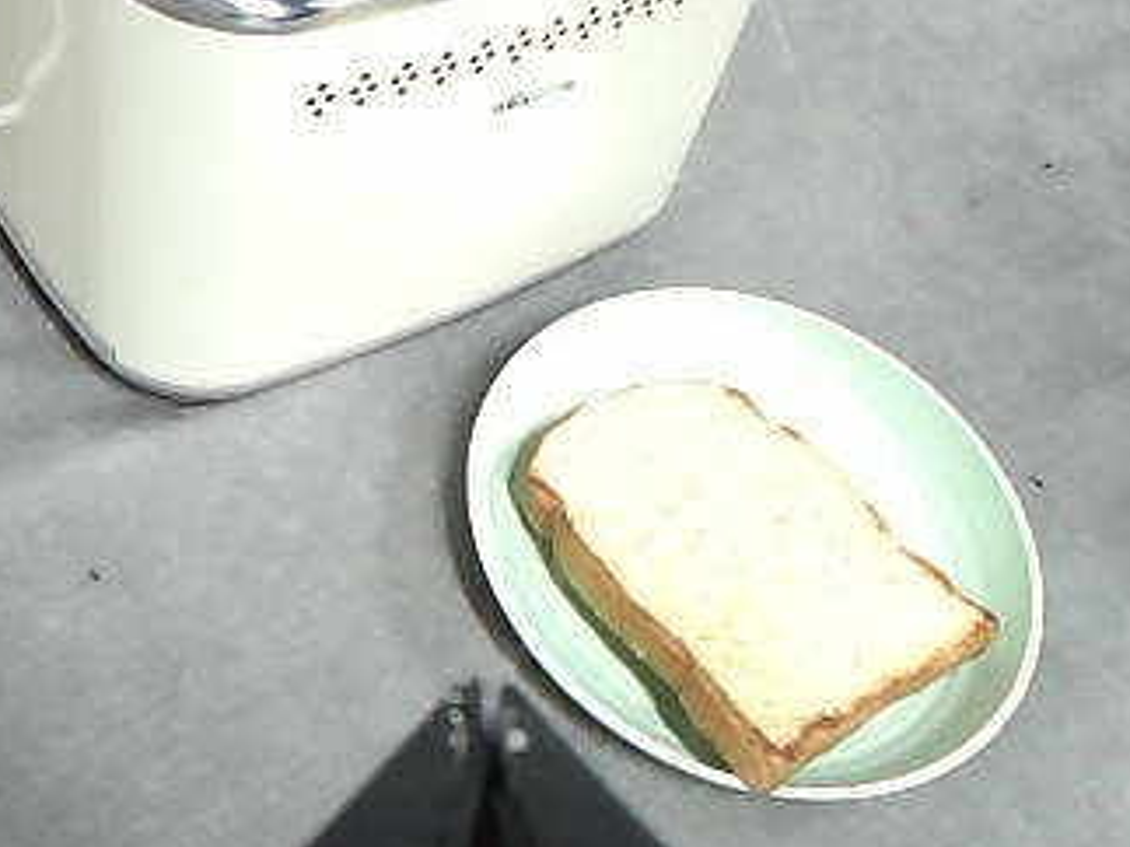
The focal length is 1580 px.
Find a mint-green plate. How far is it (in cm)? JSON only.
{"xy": [813, 372], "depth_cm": 60.3}
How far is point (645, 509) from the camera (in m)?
0.529
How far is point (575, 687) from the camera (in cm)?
48.8
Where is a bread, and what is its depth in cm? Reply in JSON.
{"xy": [704, 530], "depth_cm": 52.8}
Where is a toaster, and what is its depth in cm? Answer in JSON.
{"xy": [330, 75], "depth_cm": 42.0}
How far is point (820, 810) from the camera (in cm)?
49.8
